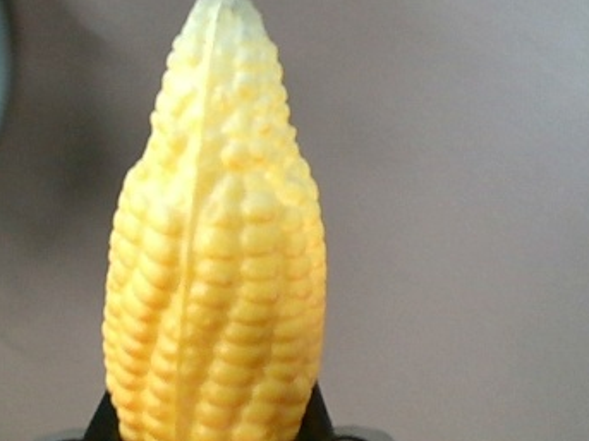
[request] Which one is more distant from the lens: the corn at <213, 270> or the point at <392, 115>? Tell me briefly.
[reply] The point at <392, 115> is further.
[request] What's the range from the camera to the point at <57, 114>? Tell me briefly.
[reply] Roughly 422 millimetres.
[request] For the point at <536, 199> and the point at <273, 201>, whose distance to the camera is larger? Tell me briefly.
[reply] I'd go with the point at <536, 199>.
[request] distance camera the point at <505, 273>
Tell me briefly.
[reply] About 402 millimetres from the camera.
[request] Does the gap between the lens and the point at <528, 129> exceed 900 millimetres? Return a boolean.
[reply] false
